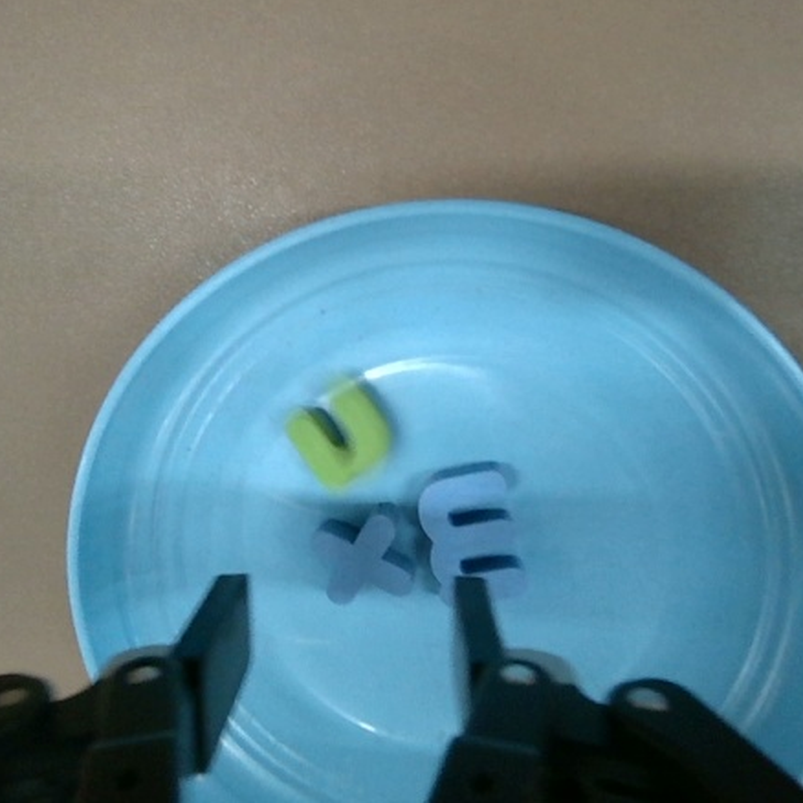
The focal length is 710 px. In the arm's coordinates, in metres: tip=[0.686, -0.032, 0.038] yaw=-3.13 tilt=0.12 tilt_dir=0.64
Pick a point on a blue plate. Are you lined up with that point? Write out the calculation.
Blue plate: at (662, 384)
Going straight down, the gripper lands at: (365, 581)
Error right in the picture ≈ 0.075 m
Error up in the picture ≈ 0.055 m
Picture right, in the arm's axes = (cos(yaw), sin(yaw)) = (cos(-3.13), sin(-3.13)) = (-1.000, -0.012)
Picture up, in the arm's axes = (-sin(yaw), cos(yaw)) = (0.012, -1.000)
Move = error right · picture right + error up · picture up = 0.075 · (-1.000, -0.012) + 0.055 · (0.012, -1.000) = (-0.074, -0.056) m
Target = tip + move = (0.686, -0.032) + (-0.074, -0.056) = (0.612, -0.088) m
Distance to move = √((-0.074)² + (-0.056)²) = 0.093 m
Lined up (within 0.02 m)? 0.093 ≥ 0.02, so no
